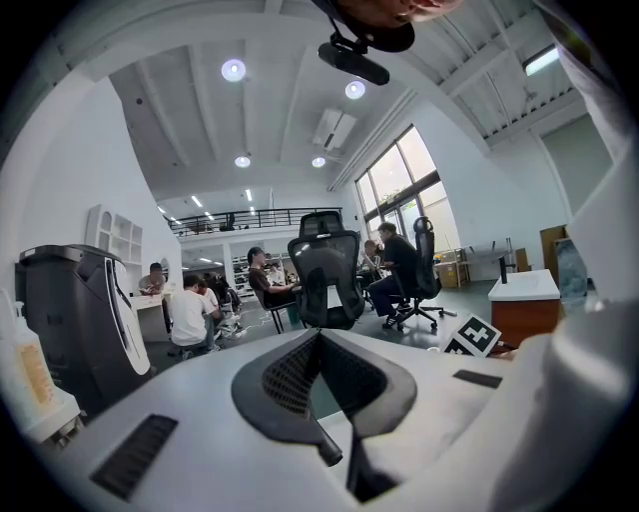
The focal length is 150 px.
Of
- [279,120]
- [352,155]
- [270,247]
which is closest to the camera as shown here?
[279,120]

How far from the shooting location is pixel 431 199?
3360 millimetres

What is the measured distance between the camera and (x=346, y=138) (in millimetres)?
4712

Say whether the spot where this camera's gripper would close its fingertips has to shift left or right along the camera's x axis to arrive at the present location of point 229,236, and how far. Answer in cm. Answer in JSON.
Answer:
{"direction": "left", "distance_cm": 327.4}

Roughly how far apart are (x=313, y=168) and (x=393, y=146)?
3.571 m

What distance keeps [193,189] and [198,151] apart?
148.5cm

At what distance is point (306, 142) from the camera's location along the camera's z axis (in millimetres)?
4983

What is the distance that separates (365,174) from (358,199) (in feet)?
3.506

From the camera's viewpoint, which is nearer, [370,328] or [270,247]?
[370,328]

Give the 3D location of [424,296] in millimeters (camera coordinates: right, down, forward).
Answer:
(1022, 372, 1248)

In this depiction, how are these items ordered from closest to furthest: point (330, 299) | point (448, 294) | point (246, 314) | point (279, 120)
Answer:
point (330, 299), point (448, 294), point (246, 314), point (279, 120)

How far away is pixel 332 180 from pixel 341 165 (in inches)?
37.55

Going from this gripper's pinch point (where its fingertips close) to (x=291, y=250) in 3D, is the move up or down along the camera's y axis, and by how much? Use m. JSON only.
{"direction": "up", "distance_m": 0.104}

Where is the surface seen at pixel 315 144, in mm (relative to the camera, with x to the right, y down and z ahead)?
(-120, -4428, 5096)

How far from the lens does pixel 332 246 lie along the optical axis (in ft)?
3.458

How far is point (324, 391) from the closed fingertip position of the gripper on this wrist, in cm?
105.8

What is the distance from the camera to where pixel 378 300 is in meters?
1.620

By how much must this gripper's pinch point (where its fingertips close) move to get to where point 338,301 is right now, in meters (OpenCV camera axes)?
(0.135, 0.247, 0.896)

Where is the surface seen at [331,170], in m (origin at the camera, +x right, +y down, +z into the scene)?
(0.648, -4.072, 6.458)

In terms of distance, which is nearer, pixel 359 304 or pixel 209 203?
pixel 359 304

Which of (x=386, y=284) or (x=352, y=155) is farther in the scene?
(x=352, y=155)

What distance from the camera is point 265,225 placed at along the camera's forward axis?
19.366 ft

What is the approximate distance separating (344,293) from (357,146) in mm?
5630

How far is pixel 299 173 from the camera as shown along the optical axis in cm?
609.9

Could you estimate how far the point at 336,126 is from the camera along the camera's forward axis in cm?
387.9

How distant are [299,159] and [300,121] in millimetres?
1707

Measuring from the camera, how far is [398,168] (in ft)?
13.327
